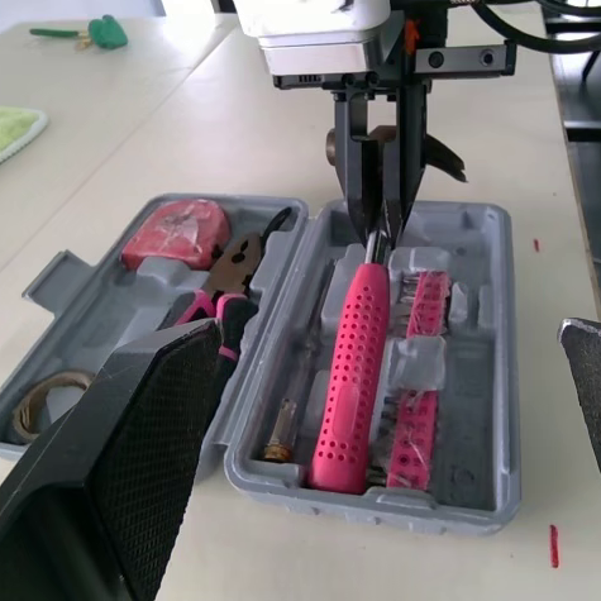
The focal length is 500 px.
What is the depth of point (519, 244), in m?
0.314
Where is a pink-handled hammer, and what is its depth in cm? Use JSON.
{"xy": [352, 361], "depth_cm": 21.8}
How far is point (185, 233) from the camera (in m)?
0.312
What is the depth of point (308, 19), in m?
0.143
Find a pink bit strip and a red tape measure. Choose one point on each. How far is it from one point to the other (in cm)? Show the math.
Pink bit strip: at (414, 435), depth ≈ 20.9 cm
Red tape measure: at (180, 228), depth ≈ 31.6 cm
Difference across the image ≈ 17.1 cm
Depth difference = 31.6 − 20.9 = 10.7 cm
Straight-line distance = √(difference across the image² + depth difference²) = √(17.1² + 10.7²) = 20.2 cm
